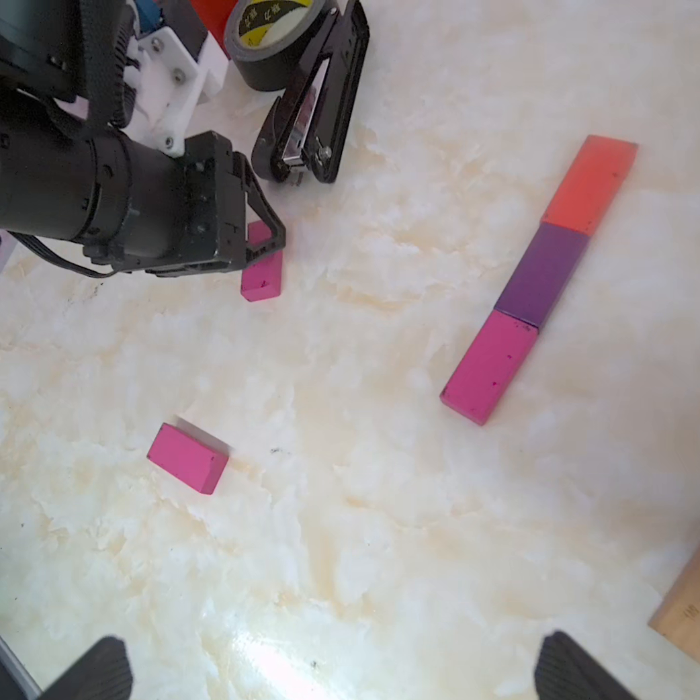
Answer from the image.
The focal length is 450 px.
- If the gripper moved sideways into the laid pink block at (479,381), which side of the gripper, left or right, would trail behind the contact, as the camera sees it?
- left
- Told to pick the object farther right in the photo, which should the robot choose: the laid pink block at (479,381) or the orange block at (604,160)?
- the orange block
- Which side of the frame should the arm head for if it wants to avoid the orange block at (604,160): right or left?
- left
